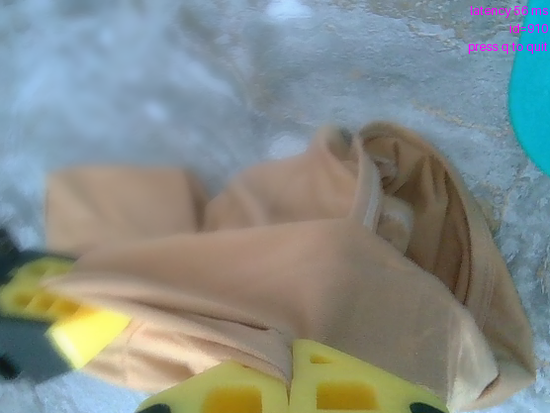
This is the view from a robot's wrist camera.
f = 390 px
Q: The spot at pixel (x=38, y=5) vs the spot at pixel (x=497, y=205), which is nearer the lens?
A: spot at pixel (x=497, y=205)
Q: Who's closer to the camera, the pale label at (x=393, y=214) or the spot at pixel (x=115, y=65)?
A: pale label at (x=393, y=214)
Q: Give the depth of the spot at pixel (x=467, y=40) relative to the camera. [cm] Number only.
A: 22.2
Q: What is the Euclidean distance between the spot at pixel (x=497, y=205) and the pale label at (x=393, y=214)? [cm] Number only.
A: 5.9
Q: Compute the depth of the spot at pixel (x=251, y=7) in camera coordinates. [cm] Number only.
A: 30.4
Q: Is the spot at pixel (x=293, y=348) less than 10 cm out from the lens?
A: Yes.
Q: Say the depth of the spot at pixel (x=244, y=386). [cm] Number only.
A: 7.1
